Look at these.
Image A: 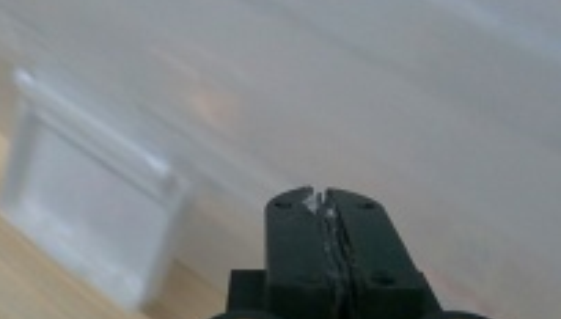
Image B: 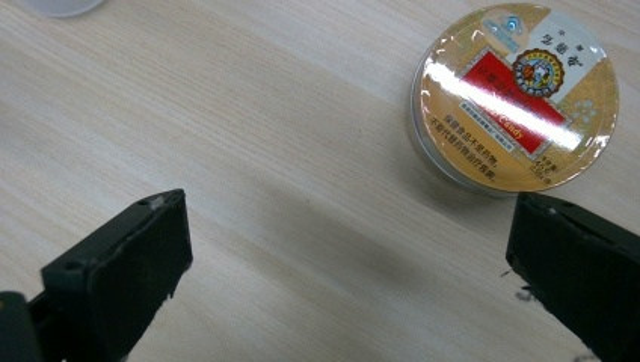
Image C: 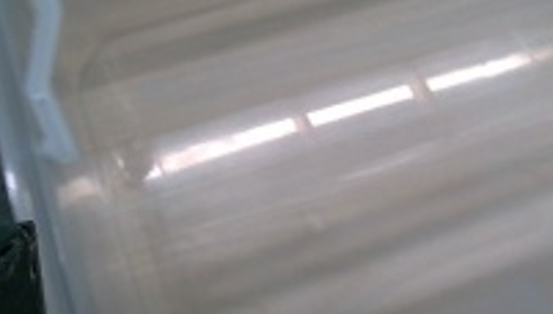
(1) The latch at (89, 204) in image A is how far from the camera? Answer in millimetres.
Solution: The depth is 193 mm.
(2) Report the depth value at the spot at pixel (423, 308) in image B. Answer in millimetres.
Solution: Looks like 136 mm.
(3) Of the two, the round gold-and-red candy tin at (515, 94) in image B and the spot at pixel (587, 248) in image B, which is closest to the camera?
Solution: The spot at pixel (587, 248) in image B is nearer the lens.
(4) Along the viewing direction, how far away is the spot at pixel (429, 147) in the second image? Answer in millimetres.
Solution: Close to 122 mm.
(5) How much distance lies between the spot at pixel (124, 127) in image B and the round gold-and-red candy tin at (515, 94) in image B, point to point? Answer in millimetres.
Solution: My estimate is 161 mm.
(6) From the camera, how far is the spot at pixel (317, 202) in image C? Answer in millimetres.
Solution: I'd say 233 mm.
